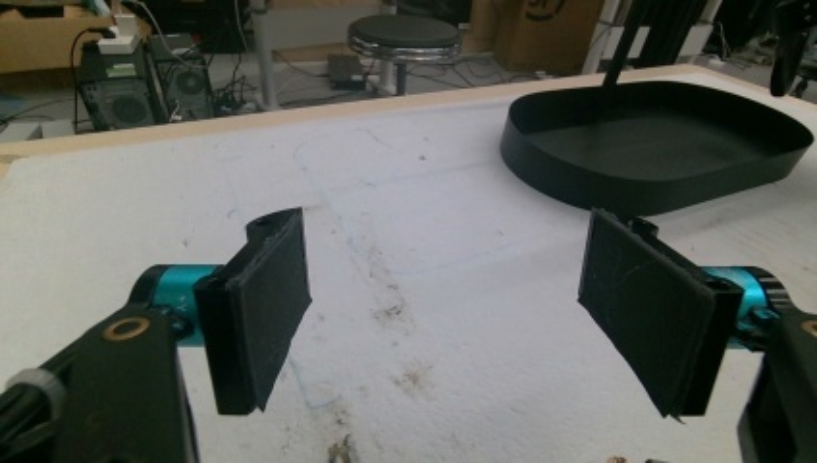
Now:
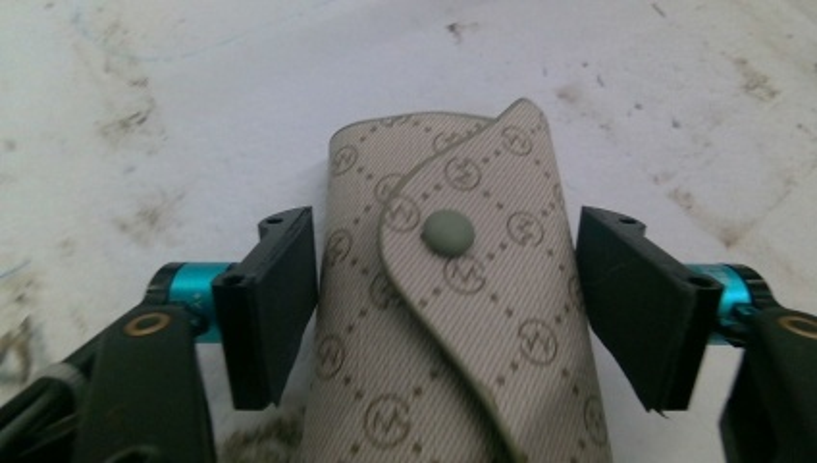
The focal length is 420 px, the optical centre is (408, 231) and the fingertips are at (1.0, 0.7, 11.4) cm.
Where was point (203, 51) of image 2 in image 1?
[430, 270]
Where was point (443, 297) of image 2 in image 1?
out of view
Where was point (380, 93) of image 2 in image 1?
[547, 313]
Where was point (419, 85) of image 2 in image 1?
[574, 310]
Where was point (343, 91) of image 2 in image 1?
[523, 308]
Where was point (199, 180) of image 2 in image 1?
[440, 357]
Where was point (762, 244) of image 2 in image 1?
out of view
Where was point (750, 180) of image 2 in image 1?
out of view
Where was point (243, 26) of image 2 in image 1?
[452, 256]
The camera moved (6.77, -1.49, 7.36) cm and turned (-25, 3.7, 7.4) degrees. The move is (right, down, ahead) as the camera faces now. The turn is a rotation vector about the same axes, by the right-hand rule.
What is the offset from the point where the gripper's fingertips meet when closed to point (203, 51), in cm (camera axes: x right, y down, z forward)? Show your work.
Match in image 1: (430, 270)
Lens distortion: small
With the camera's turn undone = (430, 270) rotated by (25, -3.7, -7.4) degrees = (396, 80)
Shift in x = 396 − 203 = 193 px
Pixels from centre = 396 − 408 = -12 px
Depth = (focal length × move right − pixels from centre × move ahead) ÷ shift = (420 × 6.77 − (-12) × 7.36) ÷ 193 = (2843.4 − (-88.32)) ÷ 193 = 2931.72 ÷ 193 = 15.2 cm
Right of the camera = (x − centre x) × depth ÷ focal length = (203 − 408) × 15.2 ÷ 420 = -7.4 cm
Down from the camera = (y − centre y) × depth ÷ focal length = (51 − 231) × 15.2 ÷ 420 = -6.5 cm
From the fingertips = (right, down, depth) − fingertips = (-7.4, -6.5, 15.2) − (1.0, 0.7, 11.4) = (-8.4, -7.2, 3.8) cm
If I closed now, would that point be between the fingertips? no
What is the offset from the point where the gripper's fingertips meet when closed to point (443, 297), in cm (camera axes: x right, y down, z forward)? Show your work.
Match in image 1: out of view, so can't triangulate
Depth by eye ≈ 7.7 cm
Right of the camera = (x − centre x) × depth ÷ focal length = (443 − 408) × 7.7 ÷ 420 = 0.6 cm
Down from the camera = (y − centre y) × depth ÷ focal length = (297 − 231) × 7.7 ÷ 420 = 1.2 cm
From the fingertips = (right, down, depth) − fingertips = (0.6, 1.2, 7.7) − (1.0, 0.7, 11.4) = (-0.4, 0.5, -3.7) cm
If I closed now, would that point be between the fingertips? maybe
